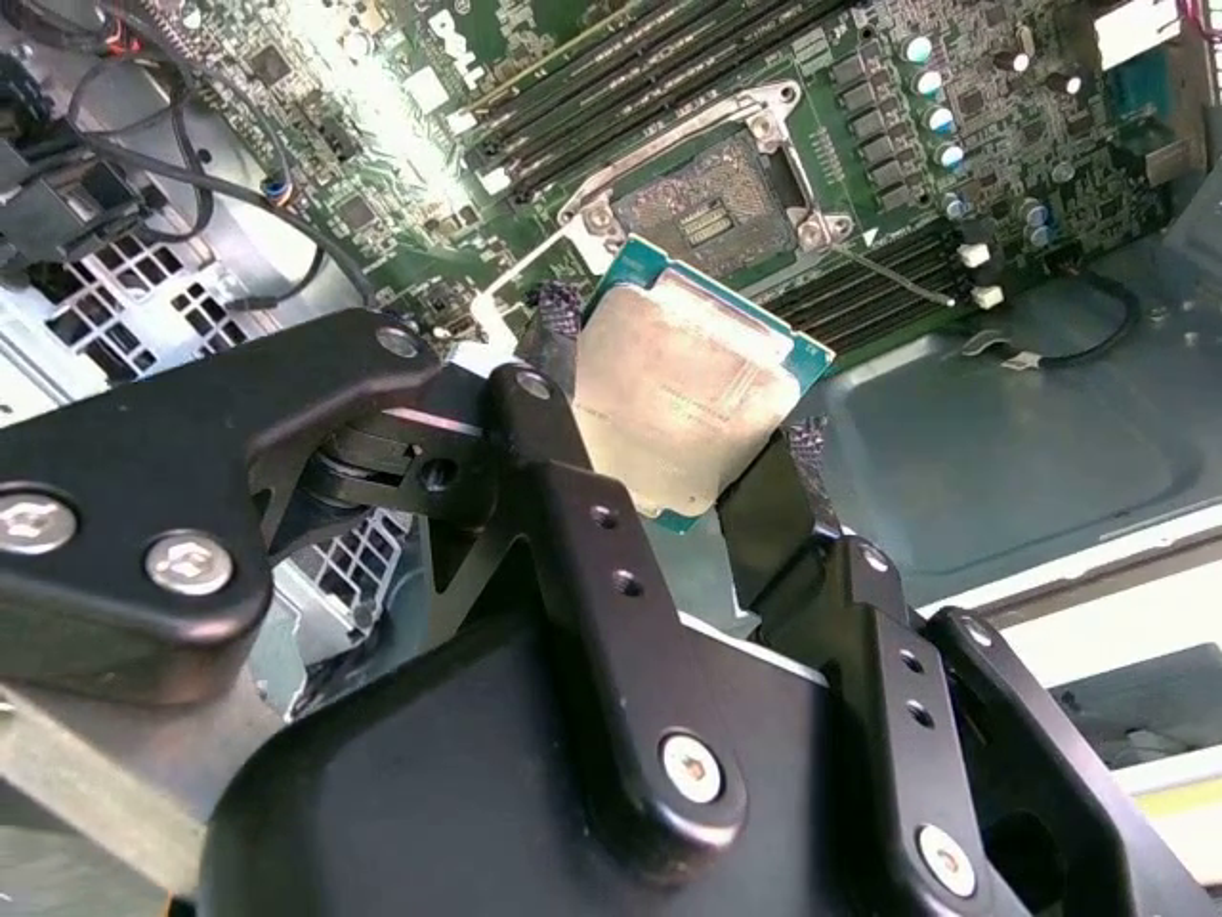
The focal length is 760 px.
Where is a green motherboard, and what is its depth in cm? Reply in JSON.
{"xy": [451, 128], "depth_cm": 28.7}
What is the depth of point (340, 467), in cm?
9.9
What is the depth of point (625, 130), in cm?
28.1
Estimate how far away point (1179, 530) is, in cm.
19.7
